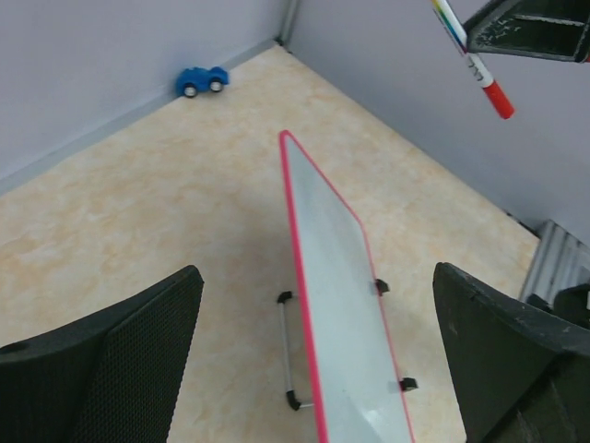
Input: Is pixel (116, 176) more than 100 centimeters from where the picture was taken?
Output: no
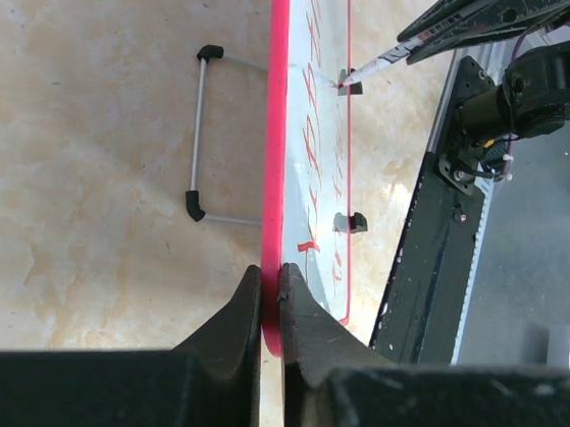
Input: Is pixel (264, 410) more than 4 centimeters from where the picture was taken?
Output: yes
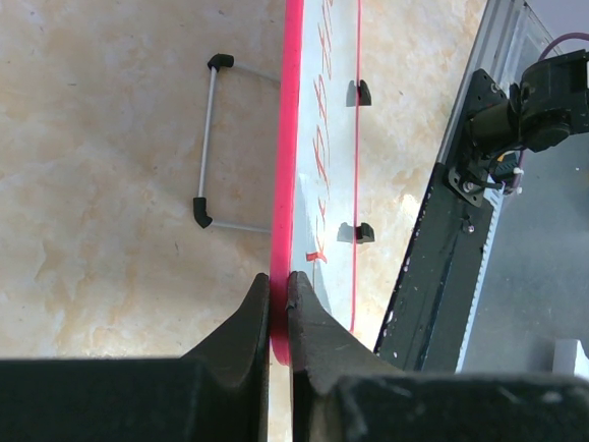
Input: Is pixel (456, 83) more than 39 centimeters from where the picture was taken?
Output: yes
